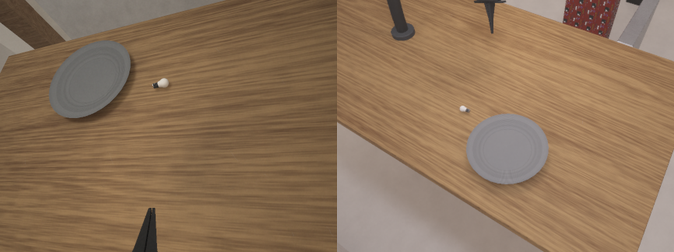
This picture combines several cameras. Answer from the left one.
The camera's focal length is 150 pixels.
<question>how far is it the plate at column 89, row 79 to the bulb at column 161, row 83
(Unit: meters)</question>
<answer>0.21 m.</answer>
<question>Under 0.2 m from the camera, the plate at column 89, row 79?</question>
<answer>No.</answer>
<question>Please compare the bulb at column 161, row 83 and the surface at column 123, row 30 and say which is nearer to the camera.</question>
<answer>The bulb at column 161, row 83.</answer>
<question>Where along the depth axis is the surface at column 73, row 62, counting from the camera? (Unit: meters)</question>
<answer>0.43 m.</answer>
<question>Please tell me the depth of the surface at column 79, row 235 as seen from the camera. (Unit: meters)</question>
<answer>0.26 m.</answer>
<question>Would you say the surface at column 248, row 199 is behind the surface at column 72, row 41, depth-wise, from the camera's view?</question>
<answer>No.</answer>
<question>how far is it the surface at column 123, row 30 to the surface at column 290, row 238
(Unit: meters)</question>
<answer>0.57 m.</answer>
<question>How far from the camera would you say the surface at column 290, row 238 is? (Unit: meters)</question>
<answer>0.20 m.</answer>
